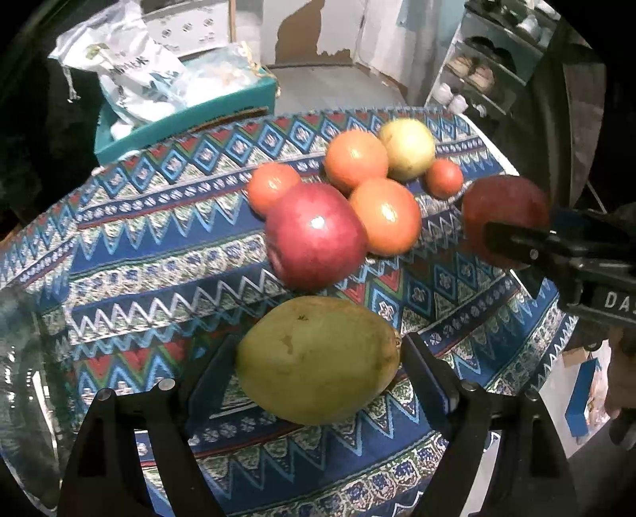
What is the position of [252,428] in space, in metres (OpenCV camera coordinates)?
(-0.043, 0.108, 0.134)

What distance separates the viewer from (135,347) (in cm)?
13.4

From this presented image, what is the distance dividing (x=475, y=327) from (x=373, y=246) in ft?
0.417

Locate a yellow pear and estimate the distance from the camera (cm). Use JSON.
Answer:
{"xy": [408, 149], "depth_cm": 21.4}

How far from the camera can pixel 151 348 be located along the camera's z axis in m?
0.139

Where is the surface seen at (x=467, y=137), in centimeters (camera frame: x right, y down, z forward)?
(25.1, -21.8, 30.4)

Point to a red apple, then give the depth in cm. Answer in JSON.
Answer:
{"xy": [316, 237], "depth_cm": 14.0}

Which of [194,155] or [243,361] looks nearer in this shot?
[243,361]

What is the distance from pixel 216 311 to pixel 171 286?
0.139 ft

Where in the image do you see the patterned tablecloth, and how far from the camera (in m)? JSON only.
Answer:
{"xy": [159, 255], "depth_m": 0.174}

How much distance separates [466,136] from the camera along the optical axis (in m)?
0.304

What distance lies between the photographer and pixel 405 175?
0.767 ft

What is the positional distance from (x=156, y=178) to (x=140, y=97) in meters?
0.296

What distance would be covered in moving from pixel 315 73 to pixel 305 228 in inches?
61.02

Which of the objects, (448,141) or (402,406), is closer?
(402,406)

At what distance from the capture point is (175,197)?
20.0 centimetres

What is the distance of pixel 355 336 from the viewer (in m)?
0.092

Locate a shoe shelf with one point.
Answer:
(489, 68)

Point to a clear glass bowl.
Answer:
(20, 358)

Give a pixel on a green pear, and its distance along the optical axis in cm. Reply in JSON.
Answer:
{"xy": [318, 360], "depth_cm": 8.6}

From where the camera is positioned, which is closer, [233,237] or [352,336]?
[352,336]

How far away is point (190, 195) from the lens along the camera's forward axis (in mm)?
205

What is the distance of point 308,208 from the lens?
14.0cm
